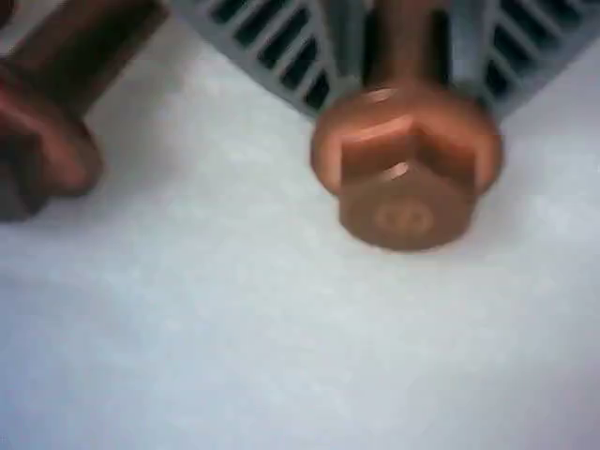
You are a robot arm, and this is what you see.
Q1. how far away is the spot at (533, 106) from the camera in this shot
A: 8 in
B: 4 in
A1. B: 4 in

